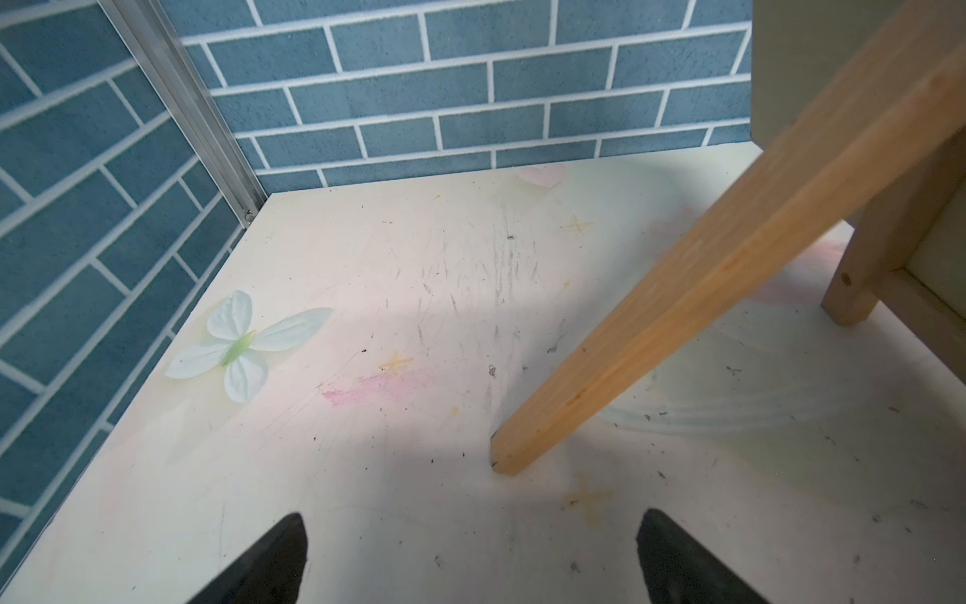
### Would moving the gripper 1.3 in in its pointing direction leave it still before the easel leg @ (731, 262)? (yes/no)
no

### Should the end effector go left or right so it's aligned with the easel leg @ (731, 262)?
right

### To aim the TCP right at the easel leg @ (731, 262), is that up or down in the image?
up

